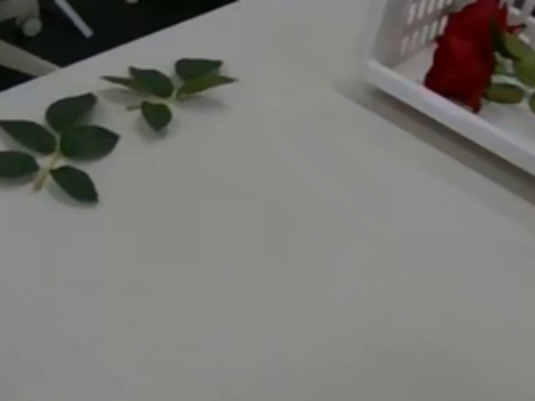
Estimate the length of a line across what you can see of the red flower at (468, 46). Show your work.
True size: about 6.3 cm
Edge pixels: (439, 36), (494, 55)
Size in pixels = sqrt((494 - 439)^2 + (55 - 36)^2) = 58 px
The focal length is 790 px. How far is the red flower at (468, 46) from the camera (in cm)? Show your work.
Depth = focal length * true size / size in pixels = 790 * 6.3 / 58 = 85.8 cm
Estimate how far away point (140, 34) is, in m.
2.275
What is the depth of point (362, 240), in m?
0.666
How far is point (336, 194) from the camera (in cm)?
70.4
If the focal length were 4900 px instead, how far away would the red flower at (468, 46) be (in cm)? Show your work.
Depth = focal length * true size / size in pixels = 4900 * 6.3 / 58 = 532.2 cm
